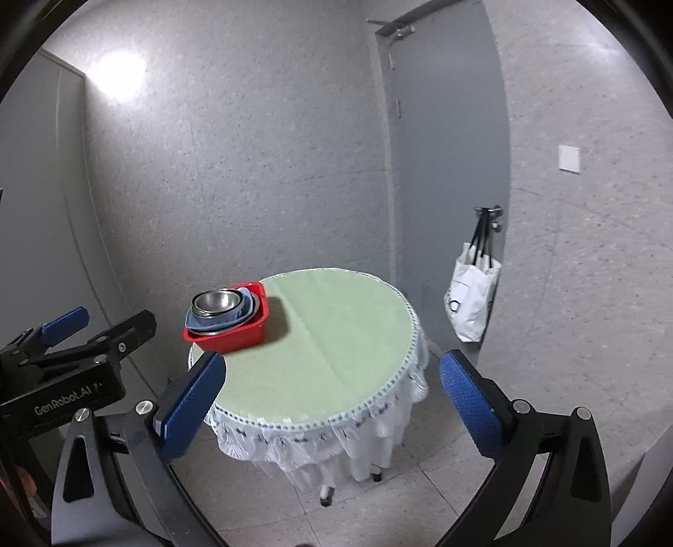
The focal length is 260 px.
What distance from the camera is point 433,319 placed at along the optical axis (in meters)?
1.435

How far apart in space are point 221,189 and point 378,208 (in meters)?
0.893

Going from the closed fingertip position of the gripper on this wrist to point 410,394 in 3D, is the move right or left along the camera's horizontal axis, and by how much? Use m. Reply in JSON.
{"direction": "right", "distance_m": 0.157}

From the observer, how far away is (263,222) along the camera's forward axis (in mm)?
1274

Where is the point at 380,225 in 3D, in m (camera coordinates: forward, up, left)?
(1.537, 0.332, -0.308)

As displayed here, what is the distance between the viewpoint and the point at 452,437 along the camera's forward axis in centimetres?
93.3

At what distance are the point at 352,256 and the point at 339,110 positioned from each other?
33.56 inches

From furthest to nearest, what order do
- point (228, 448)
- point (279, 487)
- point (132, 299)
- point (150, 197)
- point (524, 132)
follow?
point (132, 299) > point (150, 197) > point (279, 487) > point (524, 132) > point (228, 448)

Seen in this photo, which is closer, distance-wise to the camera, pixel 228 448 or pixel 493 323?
pixel 228 448

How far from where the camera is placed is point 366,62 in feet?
3.446

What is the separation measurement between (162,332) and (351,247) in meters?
1.247

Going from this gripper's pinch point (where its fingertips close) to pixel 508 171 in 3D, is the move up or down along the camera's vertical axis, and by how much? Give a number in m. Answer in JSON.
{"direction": "up", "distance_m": 0.431}

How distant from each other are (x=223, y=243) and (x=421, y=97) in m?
1.240

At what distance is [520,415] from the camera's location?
6.1 cm

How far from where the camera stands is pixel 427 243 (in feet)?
4.358

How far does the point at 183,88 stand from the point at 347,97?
84.1 centimetres

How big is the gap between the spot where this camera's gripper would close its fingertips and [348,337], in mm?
409

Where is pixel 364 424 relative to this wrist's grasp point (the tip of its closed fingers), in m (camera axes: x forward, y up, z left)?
(0.249, -0.202, -0.056)

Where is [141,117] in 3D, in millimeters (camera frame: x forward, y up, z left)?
(797, 767, 891)

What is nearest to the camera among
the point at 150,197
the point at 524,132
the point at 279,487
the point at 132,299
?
the point at 524,132

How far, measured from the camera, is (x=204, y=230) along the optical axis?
1.169 m

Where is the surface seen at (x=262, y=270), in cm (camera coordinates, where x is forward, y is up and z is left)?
(137.8, 4.9, 36.7)

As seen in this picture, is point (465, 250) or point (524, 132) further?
point (465, 250)

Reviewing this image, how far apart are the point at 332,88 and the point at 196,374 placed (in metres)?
1.435

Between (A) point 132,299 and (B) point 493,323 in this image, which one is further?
(A) point 132,299

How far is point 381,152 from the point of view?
4.381 ft

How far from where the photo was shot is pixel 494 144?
727 mm
